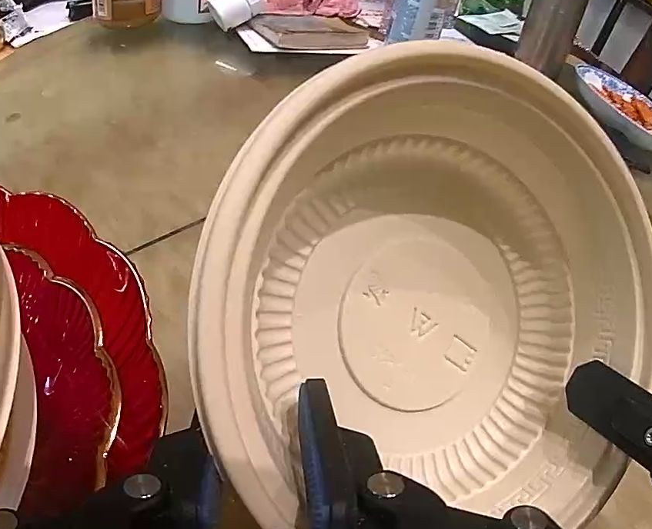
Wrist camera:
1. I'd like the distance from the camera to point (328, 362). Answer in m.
0.139 m
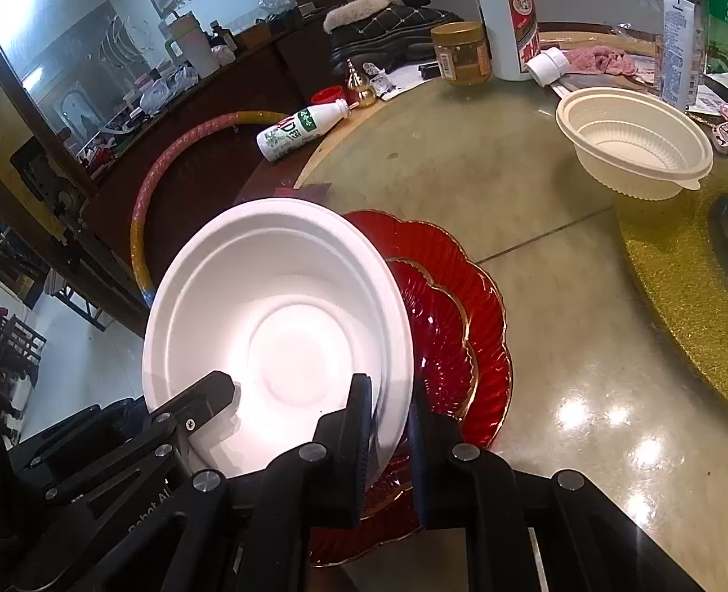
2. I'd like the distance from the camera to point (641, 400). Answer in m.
0.163 m
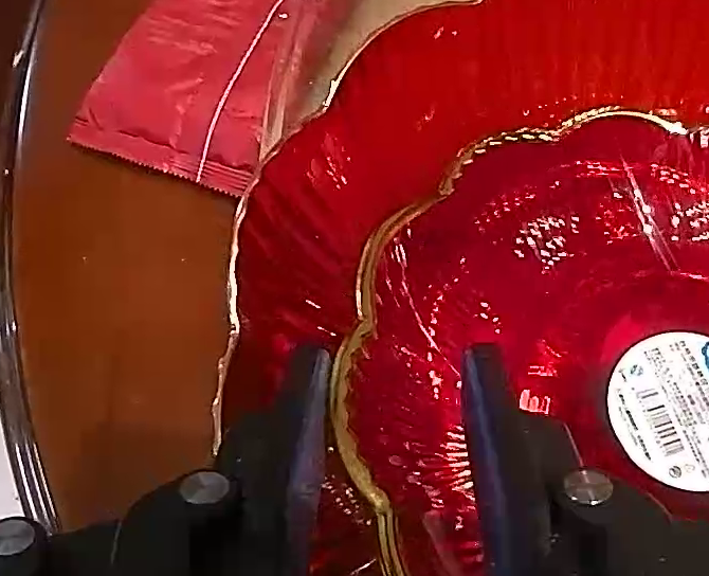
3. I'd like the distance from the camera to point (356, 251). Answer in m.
0.136 m
